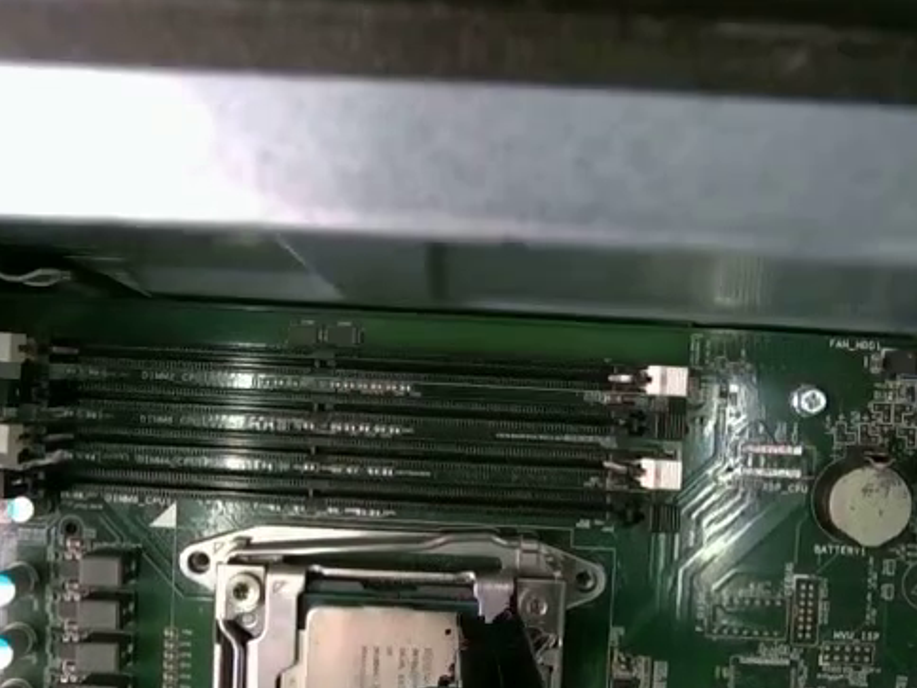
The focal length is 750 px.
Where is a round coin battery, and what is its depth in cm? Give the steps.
Position in the image: (874, 501)
Edges: (811, 501), (912, 501)
Size in the image = 912 − 811 = 101 px
Physical size ≈ 2.3 cm
Distance from the camera = focal length × physical size / size in the image = 750 × 2.3 / 101 = 17.1 cm
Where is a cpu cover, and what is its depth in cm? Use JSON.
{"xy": [398, 579], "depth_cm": 17.9}
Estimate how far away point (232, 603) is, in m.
0.178
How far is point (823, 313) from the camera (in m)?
0.154
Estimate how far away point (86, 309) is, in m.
0.180
